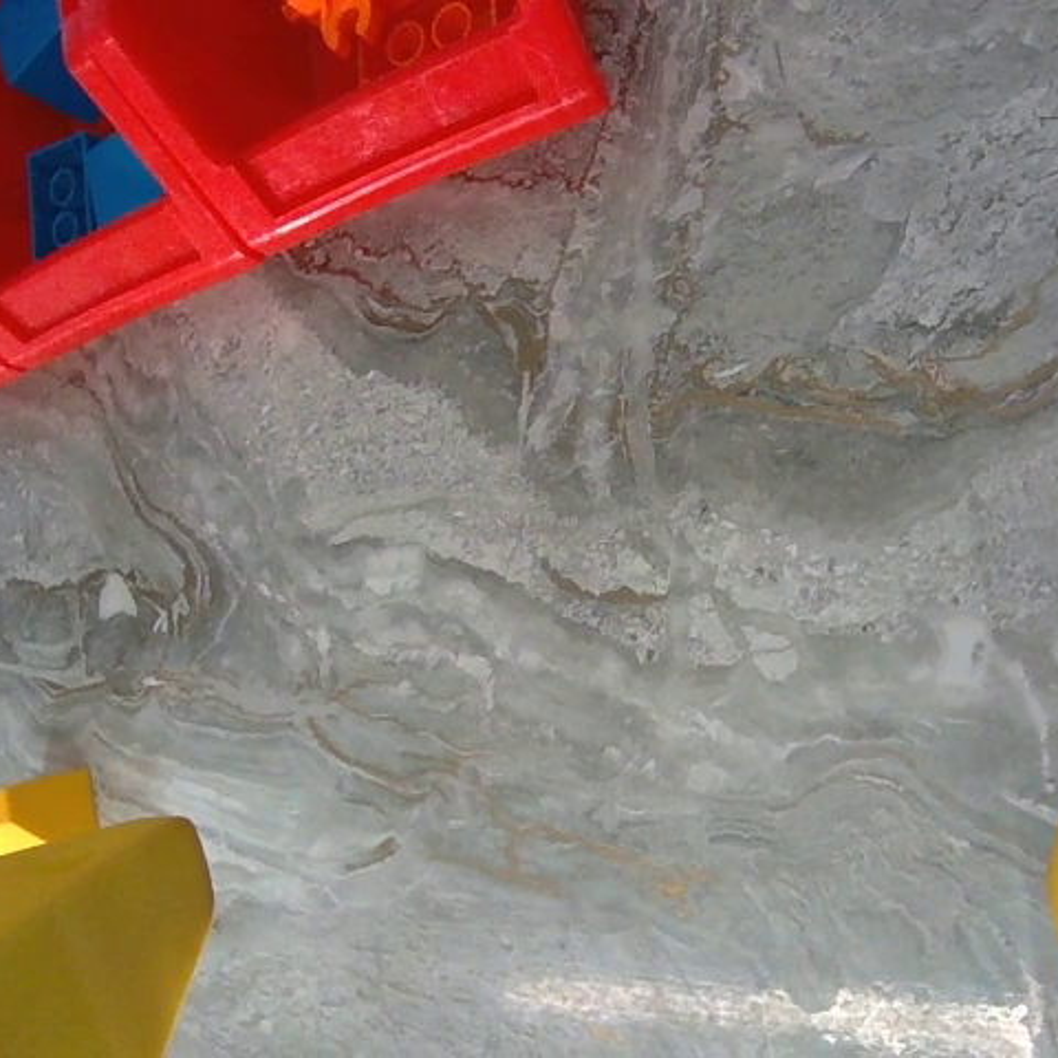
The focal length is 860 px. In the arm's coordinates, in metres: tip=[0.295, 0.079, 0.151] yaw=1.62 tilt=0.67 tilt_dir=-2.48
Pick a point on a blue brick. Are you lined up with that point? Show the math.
Blue brick: pixel (27, 31)
Spot straight below the gripper: (851, 710)
Gap right in the image ≈ -0.269 m
Gap up in the image ≈ 0.236 m
Image right, in the arm's axes = (cos(yaw), sin(yaw)) = (cos(1.62), sin(1.62)) = (-0.049, 0.999)
Image up, in the arm's axes = (-sin(yaw), cos(yaw)) = (-0.999, -0.049)
Move = gap right · image right + gap up · image up = -0.269 · (-0.049, 0.999) + 0.236 · (-0.999, -0.049) = (-0.223, -0.280) m
Target = tip + move = (0.295, 0.079) + (-0.223, -0.280) = (0.072, -0.201) m
Length of the move = √((-0.223)² + (-0.280)²) = 0.358 m
Lined up (within 0.02 m)? 0.358 ≥ 0.02, so no
